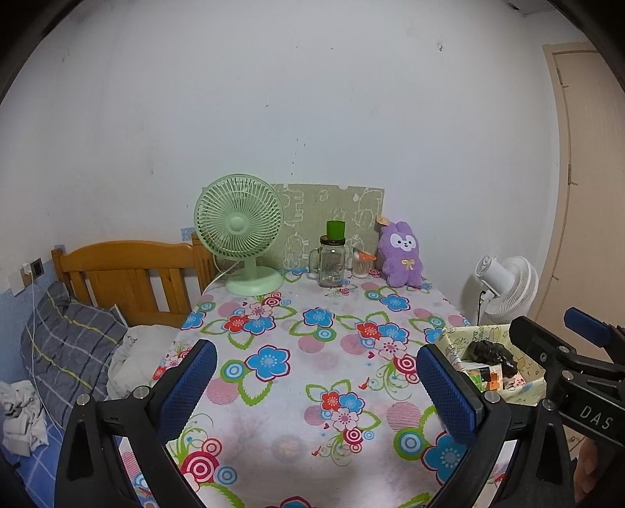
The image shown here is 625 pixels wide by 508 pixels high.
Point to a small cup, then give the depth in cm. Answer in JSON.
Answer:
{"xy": [361, 263], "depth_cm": 75.0}

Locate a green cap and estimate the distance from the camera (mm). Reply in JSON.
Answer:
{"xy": [335, 230], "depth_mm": 652}

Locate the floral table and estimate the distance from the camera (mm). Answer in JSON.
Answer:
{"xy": [312, 344], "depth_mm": 473}

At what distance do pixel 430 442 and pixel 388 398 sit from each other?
0.350 feet

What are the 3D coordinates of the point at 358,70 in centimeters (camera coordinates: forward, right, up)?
(56.5, 14.2, 65.6)

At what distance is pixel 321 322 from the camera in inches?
21.35

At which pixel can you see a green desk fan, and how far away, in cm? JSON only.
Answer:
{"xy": [239, 235], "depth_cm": 53.4}

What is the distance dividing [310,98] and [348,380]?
0.76m

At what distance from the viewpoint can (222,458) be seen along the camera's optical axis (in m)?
0.23

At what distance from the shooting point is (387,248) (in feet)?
2.41

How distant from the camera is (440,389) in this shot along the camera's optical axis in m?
0.08

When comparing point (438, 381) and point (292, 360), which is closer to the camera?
point (438, 381)

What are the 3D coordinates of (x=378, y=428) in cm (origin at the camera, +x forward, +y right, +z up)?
(29.0, 9.3, -22.8)

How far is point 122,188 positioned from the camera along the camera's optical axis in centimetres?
63.6

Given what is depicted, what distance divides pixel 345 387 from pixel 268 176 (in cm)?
62.5

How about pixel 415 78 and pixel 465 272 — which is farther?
pixel 465 272

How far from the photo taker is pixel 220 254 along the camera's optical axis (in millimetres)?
573

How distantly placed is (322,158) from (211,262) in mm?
496

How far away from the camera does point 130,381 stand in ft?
1.33

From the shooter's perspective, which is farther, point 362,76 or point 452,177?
point 452,177

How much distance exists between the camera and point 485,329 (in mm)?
349

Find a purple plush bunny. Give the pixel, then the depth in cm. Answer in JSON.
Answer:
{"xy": [401, 256], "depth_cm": 70.8}
